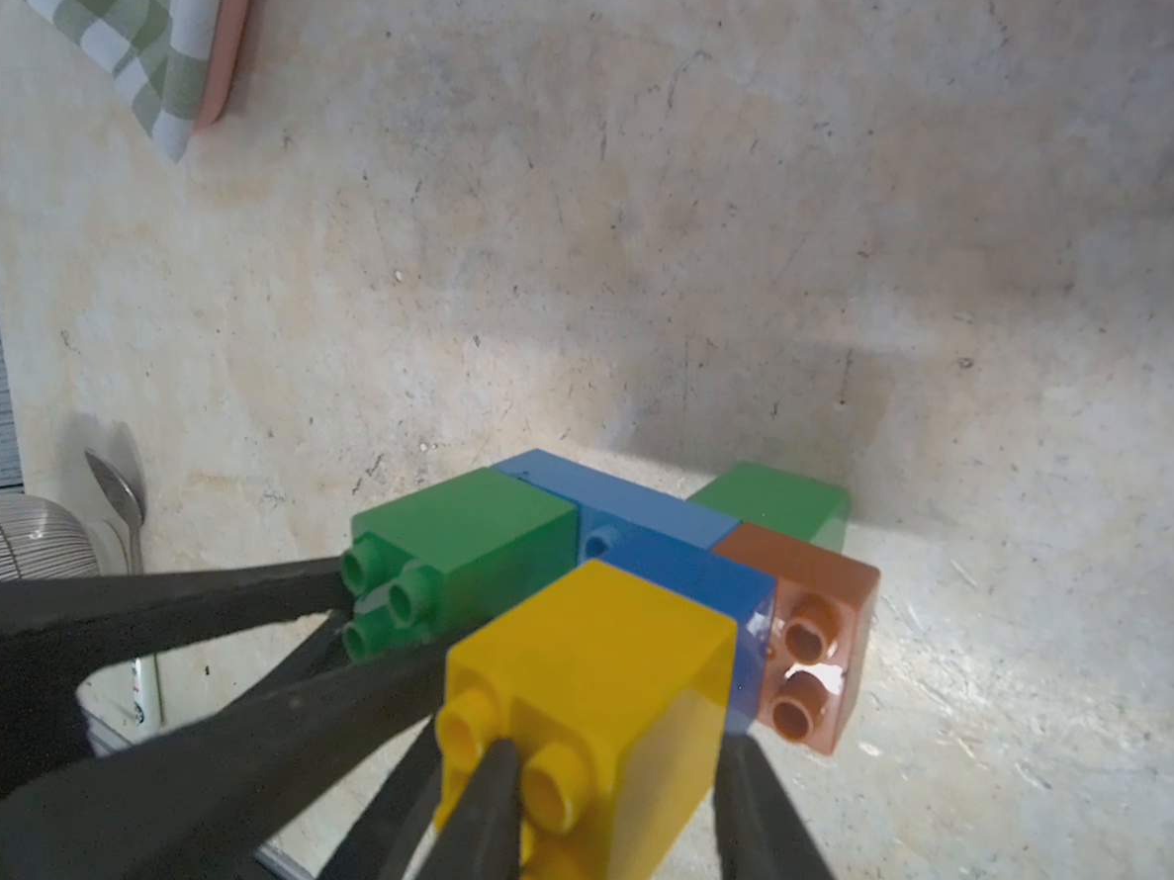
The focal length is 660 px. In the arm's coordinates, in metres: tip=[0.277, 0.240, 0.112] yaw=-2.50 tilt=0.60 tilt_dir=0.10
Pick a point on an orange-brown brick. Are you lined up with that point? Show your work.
Orange-brown brick: pixel (823, 583)
Where the gripper would land, going straight down: (635, 751)
Offset right in the picture ≈ 0.016 m
Offset up in the picture ≈ 0.011 m
Picture right, in the arm's axes = (cos(yaw), sin(yaw)) = (cos(-2.50), sin(-2.50)) = (-0.801, -0.598)
Picture up, in the arm's axes = (-sin(yaw), cos(yaw)) = (0.598, -0.801)
Move = offset right × picture right + offset up × picture up = 0.016 × (-0.801, -0.598) + 0.011 × (0.598, -0.801) = (-0.006, -0.018) m
New position = tip + move = (0.277, 0.240) + (-0.006, -0.018) = (0.271, 0.222) m
Length of the move = √((-0.006)² + (-0.018)²) = 0.019 m
Lined up (within 0.02 m)? 0.019 < 0.02, so yes
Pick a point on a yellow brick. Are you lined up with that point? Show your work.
Yellow brick: pixel (598, 673)
Where the gripper would land, going straight down: (635, 751)
Offset right in the picture ≈ -0.003 m
Offset up in the picture ≈ 0.012 m
Picture right, in the arm's axes = (cos(yaw), sin(yaw)) = (cos(-2.50), sin(-2.50)) = (-0.801, -0.598)
Picture up, in the arm's axes = (-sin(yaw), cos(yaw)) = (0.598, -0.801)
Move = offset right × picture right + offset up × picture up = -0.003 × (-0.801, -0.598) + 0.012 × (0.598, -0.801) = (0.010, -0.008) m
New position = tip + move = (0.277, 0.240) + (0.010, -0.008) = (0.287, 0.232) m
Length of the move = √(0.010² + (-0.008)²) = 0.013 m
Lined up (within 0.02 m)? 0.013 < 0.02, so yes
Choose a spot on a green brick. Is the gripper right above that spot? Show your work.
Green brick: pixel (454, 550)
Where the gripper would land, going straight down: (635, 751)
Offset right in the picture ≈ -0.044 m
Offset up in the picture ≈ 0.015 m
Picture right, in the arm's axes = (cos(yaw), sin(yaw)) = (cos(-2.50), sin(-2.50)) = (-0.801, -0.598)
Picture up, in the arm's axes = (-sin(yaw), cos(yaw)) = (0.598, -0.801)
Move = offset right × picture right + offset up × picture up = -0.044 × (-0.801, -0.598) + 0.015 × (0.598, -0.801) = (0.044, 0.014) m
New position = tip + move = (0.277, 0.240) + (0.044, 0.014) = (0.321, 0.254) m
Length of the move = √(0.044² + 0.014²) = 0.046 m
Lined up (within 0.02 m)? 0.046 ≥ 0.02, so no
